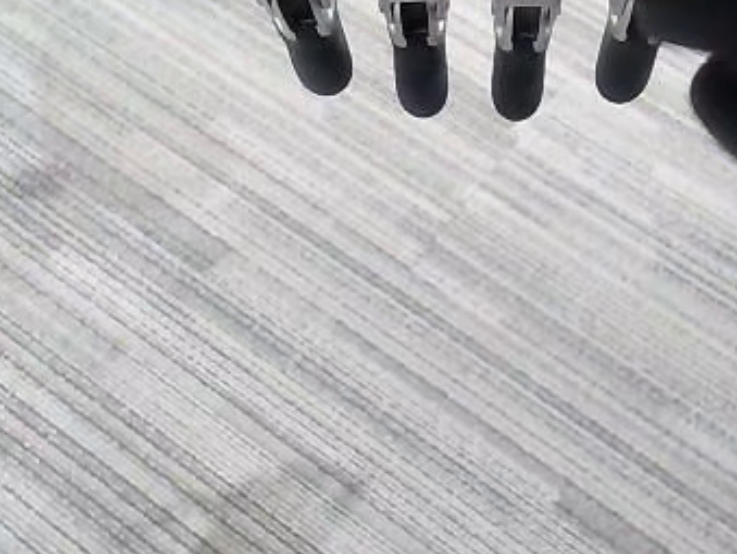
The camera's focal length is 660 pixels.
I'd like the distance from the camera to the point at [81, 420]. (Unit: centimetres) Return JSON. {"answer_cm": 51.7}
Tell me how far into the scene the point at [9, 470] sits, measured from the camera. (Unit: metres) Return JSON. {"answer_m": 0.498}
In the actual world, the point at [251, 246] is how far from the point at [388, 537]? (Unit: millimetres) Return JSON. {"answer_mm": 272}
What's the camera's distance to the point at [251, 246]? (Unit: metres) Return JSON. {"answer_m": 0.607}
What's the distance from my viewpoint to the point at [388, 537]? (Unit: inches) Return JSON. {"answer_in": 18.8}
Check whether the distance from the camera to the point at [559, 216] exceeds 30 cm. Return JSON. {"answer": true}
